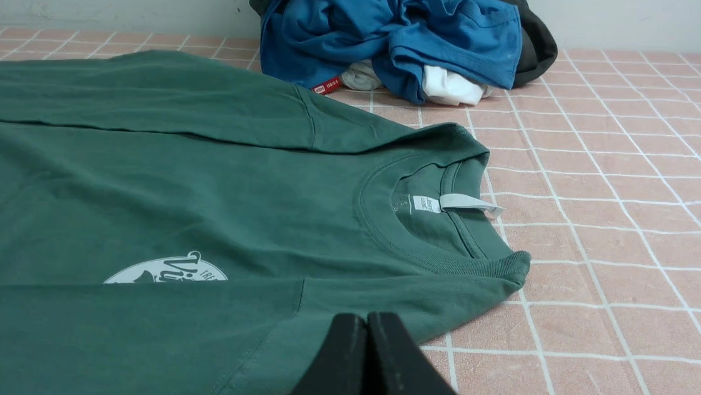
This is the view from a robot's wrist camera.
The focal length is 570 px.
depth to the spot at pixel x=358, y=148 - 500 millimetres
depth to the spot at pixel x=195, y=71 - 574 millimetres
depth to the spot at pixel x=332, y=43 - 560 millimetres
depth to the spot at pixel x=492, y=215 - 422 millimetres
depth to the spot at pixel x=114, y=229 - 402 millimetres
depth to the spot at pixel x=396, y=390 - 83 millimetres
